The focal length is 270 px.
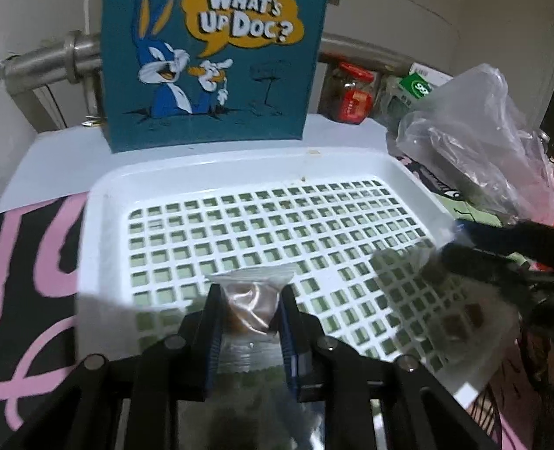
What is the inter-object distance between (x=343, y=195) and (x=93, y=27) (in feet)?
3.197

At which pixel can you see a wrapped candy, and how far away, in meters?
(248,305), 0.111 meters

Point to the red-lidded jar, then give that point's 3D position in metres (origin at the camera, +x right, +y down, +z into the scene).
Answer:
(353,97), at (0.132, -0.212, 0.404)

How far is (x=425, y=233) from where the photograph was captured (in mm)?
249

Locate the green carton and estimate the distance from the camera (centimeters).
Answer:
(420,86), 40.2 centimeters

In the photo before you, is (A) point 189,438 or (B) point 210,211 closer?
(A) point 189,438

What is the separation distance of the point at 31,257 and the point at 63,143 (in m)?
0.207

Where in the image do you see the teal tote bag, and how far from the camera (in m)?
(210,36), 0.243 m

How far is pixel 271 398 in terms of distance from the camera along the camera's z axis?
123 millimetres

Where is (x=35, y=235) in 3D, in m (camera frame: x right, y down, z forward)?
(-0.208, 0.010, 0.163)

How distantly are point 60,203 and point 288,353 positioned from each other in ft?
0.786

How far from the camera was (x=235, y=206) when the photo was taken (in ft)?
0.728

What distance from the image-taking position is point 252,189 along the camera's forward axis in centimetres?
24.1

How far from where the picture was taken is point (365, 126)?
1.503 feet

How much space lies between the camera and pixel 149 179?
0.204m

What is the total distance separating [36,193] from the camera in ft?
0.656

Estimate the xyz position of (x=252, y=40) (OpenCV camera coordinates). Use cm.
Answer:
(-2.4, -21.8, 26.3)

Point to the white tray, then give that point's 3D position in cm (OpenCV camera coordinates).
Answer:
(210, 176), at (-5.7, -4.2, 22.6)

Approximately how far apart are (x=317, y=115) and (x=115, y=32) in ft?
1.166

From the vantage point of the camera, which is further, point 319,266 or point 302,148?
point 302,148

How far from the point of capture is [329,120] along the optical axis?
441 mm
